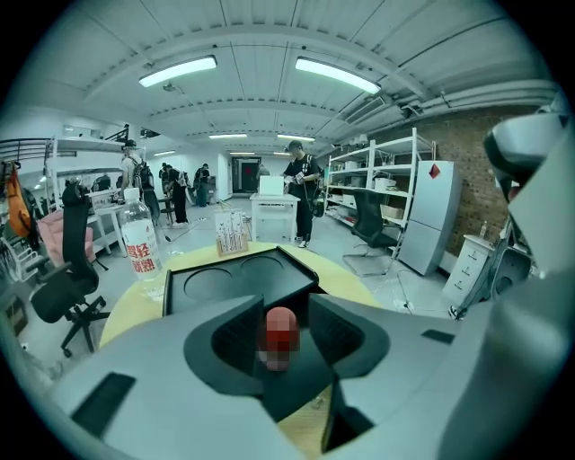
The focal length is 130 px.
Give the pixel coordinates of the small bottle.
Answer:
(279,333)

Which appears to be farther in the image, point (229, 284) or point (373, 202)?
point (373, 202)

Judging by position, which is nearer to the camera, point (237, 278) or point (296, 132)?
point (237, 278)

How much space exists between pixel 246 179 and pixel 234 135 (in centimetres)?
168.4

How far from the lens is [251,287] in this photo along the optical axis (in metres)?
0.21

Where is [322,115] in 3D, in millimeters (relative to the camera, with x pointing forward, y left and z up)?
(2590, -859, 2703)

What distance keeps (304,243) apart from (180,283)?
2044mm

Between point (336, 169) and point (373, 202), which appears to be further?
point (336, 169)

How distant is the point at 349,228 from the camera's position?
3.28 m

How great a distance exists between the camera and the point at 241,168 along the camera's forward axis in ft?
15.56

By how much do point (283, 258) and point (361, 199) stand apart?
57.82 inches

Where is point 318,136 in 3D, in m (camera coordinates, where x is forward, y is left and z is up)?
(4.266, -1.151, 3.383)

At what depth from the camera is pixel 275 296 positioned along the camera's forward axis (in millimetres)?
192

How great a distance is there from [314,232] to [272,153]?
3.60m

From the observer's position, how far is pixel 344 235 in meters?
2.78

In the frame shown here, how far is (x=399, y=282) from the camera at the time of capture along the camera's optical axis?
4.271ft

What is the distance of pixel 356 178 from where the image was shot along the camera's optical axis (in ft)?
9.32

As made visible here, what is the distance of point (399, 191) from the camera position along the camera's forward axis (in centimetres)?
171.8
